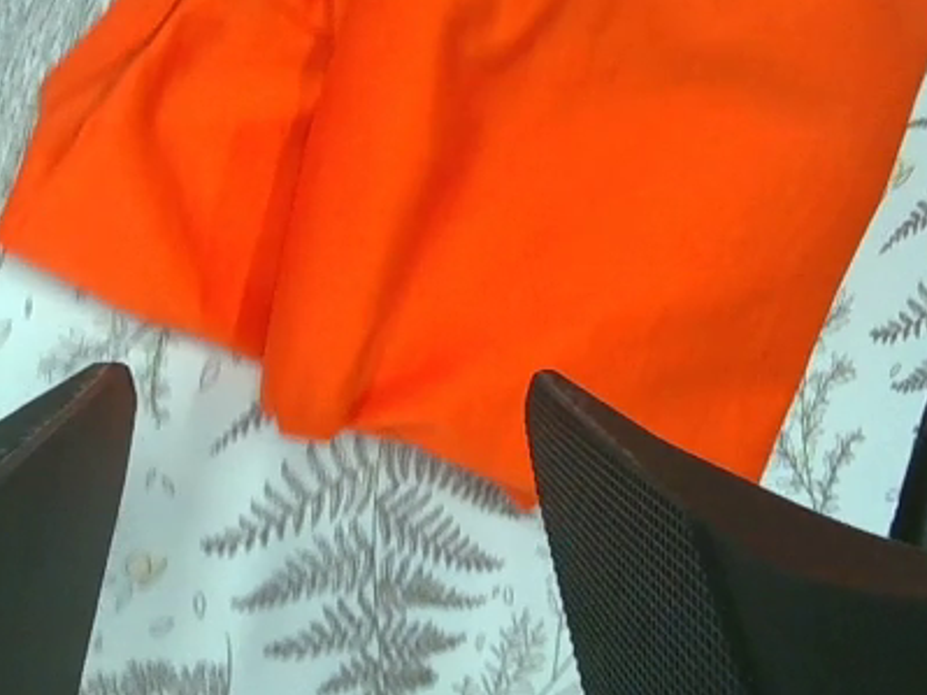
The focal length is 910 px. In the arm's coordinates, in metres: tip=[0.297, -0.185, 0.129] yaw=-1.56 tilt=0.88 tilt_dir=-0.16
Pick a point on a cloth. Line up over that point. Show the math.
Cloth: pixel (386, 73)
Where the gripper would land: (249, 338)
Gap right in the image ≈ 0.033 m
Gap up in the image ≈ 0.070 m
Image right, in the arm's axes = (cos(yaw), sin(yaw)) = (cos(-1.56), sin(-1.56)) = (0.011, -1.000)
Image up, in the arm's axes = (-sin(yaw), cos(yaw)) = (1.000, 0.011)
Move = gap right × image right + gap up × image up = 0.033 × (0.011, -1.000) + 0.070 × (1.000, 0.011) = (0.070, -0.032) m
New position = tip + move = (0.297, -0.185) + (0.070, -0.032) = (0.367, -0.217) m
Length of the move = √(0.070² + (-0.032)²) = 0.077 m
Already lined up (within 0.02 m)? 0.077 ≥ 0.02, so no
